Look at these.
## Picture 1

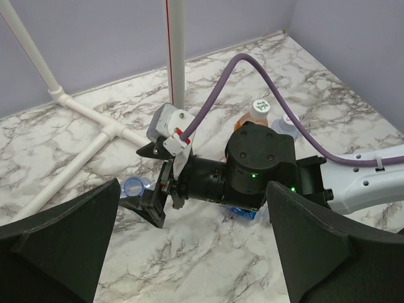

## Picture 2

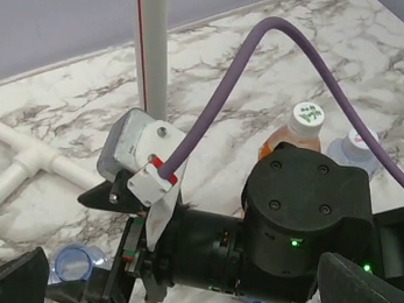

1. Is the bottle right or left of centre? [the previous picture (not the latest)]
Right
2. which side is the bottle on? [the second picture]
Right
